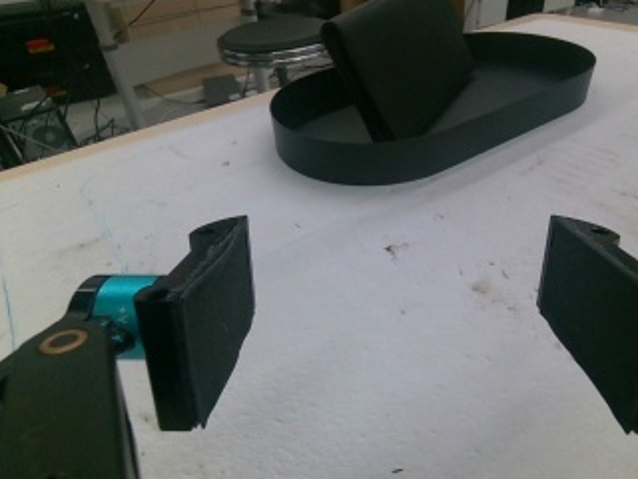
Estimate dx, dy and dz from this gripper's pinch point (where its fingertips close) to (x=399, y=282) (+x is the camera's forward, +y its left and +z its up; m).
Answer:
(0.097, -0.019, -0.013)

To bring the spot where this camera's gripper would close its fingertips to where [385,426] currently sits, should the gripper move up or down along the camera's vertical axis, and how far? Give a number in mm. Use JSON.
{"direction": "down", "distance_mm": 60}

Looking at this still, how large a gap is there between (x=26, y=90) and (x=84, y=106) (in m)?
0.809

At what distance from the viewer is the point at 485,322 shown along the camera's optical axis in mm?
183

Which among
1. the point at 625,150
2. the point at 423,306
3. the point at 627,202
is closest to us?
the point at 423,306

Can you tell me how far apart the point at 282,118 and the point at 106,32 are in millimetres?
1528

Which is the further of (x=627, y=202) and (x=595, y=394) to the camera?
(x=627, y=202)

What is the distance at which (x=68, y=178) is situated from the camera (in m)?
0.339

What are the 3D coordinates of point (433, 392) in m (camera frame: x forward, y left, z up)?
(0.162, -0.044, -0.058)

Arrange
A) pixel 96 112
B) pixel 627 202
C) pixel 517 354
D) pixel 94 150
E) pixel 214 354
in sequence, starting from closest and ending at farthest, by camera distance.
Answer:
pixel 214 354 → pixel 517 354 → pixel 627 202 → pixel 94 150 → pixel 96 112

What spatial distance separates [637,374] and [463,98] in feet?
1.153

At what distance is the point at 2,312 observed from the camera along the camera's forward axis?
9.03 inches

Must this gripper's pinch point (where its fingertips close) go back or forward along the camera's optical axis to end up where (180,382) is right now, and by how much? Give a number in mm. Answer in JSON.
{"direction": "back", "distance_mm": 36}

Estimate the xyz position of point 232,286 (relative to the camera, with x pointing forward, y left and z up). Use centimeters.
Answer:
(9.6, 1.8, -1.0)

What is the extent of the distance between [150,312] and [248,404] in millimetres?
109

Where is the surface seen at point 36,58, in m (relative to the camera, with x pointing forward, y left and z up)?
(2.232, 1.368, 0.881)

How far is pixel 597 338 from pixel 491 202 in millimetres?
182

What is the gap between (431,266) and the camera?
21.5 cm

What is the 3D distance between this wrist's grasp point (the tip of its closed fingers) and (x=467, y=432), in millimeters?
77

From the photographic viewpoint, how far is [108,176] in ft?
1.097

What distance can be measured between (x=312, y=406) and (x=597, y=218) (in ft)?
0.607

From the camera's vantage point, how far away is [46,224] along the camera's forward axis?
0.952 feet

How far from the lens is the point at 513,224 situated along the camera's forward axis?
0.232 meters

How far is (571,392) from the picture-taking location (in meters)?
0.153

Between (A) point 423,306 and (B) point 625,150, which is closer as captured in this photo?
(A) point 423,306

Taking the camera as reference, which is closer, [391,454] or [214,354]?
[214,354]

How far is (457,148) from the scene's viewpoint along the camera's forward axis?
281 mm
